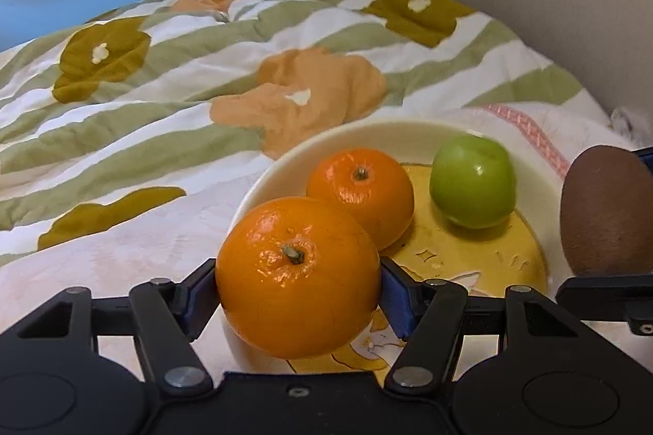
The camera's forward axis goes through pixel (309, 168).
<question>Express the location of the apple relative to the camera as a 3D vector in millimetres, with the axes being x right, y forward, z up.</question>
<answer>(92, 191, 1)</answer>
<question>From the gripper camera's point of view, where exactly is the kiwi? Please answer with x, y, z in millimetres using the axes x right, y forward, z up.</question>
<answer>(110, 103, -10)</answer>
